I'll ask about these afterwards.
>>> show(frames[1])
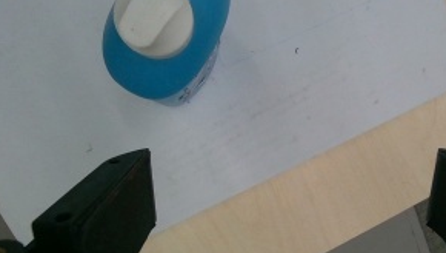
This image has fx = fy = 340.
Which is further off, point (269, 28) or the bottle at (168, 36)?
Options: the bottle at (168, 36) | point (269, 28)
point (269, 28)
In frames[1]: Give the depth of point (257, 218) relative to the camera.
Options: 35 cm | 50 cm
35 cm
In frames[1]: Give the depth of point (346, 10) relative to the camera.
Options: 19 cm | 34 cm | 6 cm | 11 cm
34 cm
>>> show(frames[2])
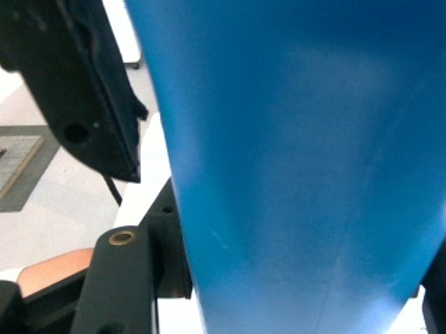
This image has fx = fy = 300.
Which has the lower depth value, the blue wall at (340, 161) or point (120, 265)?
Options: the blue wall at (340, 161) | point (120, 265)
the blue wall at (340, 161)
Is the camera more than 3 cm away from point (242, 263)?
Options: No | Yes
Yes
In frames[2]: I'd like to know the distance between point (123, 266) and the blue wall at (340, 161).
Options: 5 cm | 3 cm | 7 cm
5 cm
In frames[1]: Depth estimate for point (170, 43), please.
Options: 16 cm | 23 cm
16 cm
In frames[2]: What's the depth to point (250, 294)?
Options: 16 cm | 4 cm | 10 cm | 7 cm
7 cm
